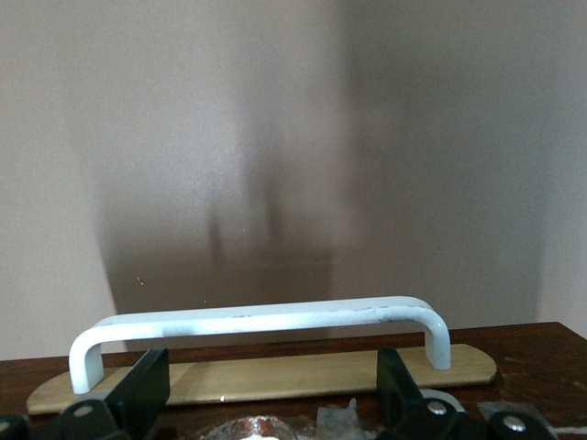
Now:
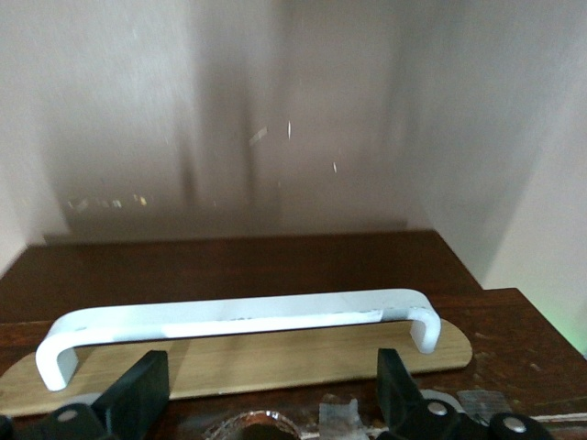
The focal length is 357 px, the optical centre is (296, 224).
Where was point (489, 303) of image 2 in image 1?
moved
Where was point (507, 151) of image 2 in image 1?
hidden
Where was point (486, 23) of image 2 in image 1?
[475, 265]
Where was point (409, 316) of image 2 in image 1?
moved
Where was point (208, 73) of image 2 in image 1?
hidden
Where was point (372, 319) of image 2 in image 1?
moved
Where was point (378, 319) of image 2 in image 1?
moved
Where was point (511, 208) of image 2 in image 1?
hidden
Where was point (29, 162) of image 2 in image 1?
hidden
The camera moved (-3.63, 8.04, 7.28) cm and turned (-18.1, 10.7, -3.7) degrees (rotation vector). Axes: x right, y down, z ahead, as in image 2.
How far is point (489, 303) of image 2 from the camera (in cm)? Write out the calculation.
Same point in image 1: it moved, so can't triangulate
Estimated depth ≈ 21.2 cm
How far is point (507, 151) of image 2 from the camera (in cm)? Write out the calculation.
Same point in image 1: hidden, so can't triangulate
Estimated depth ≈ 29.0 cm
